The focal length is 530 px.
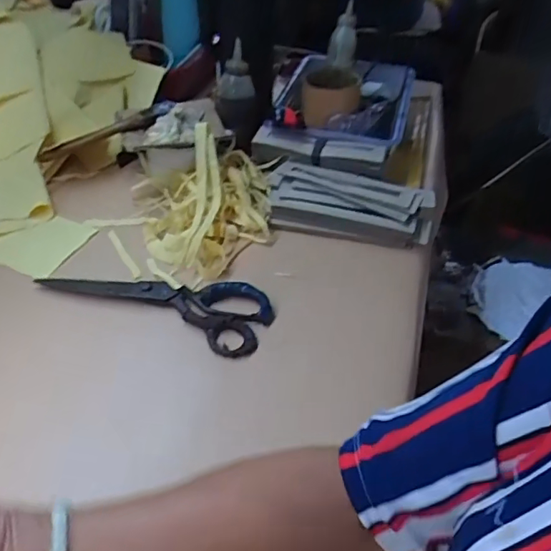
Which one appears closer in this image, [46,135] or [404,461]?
[404,461]

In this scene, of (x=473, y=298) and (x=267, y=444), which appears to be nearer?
(x=267, y=444)

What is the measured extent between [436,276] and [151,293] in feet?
1.48

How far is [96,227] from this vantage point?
605 millimetres

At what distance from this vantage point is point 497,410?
245 millimetres

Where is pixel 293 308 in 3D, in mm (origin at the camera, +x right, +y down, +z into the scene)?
(17, 32, 517)

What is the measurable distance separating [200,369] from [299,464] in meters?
0.19

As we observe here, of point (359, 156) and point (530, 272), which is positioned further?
point (530, 272)

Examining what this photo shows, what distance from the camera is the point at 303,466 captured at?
0.31 m

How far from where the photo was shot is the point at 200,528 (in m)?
0.29

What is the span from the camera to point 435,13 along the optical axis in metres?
2.09

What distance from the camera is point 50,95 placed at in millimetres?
672

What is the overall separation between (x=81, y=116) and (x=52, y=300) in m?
0.30

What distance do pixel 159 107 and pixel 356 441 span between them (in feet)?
1.51

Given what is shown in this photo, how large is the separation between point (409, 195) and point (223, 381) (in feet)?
0.95

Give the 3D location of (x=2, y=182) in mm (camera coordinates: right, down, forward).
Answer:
(-314, -107, 609)

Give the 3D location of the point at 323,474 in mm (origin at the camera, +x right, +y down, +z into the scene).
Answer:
(27, 115, 305)

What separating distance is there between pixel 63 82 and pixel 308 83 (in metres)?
0.32

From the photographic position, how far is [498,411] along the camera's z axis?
9.62 inches

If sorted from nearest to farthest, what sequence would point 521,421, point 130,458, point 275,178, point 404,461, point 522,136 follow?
1. point 521,421
2. point 404,461
3. point 130,458
4. point 275,178
5. point 522,136

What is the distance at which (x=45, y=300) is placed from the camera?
51.6cm

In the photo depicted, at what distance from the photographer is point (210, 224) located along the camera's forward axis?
1.876 ft

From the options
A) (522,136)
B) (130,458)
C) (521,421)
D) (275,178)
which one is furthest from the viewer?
(522,136)
